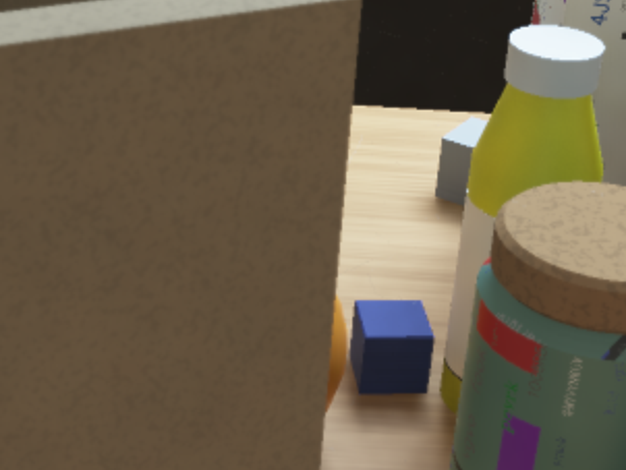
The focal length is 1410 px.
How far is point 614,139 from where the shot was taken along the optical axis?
0.524 metres

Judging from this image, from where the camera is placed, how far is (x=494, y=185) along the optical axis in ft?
1.514

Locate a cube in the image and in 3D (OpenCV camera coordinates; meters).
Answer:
(390, 346), at (0.028, 0.040, 0.505)

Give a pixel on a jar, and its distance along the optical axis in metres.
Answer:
(573, 417), 0.357 metres

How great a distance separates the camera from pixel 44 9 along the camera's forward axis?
221 millimetres

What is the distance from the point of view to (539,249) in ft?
1.157

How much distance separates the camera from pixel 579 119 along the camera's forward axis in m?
0.453

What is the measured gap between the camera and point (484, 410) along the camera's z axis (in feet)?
1.229
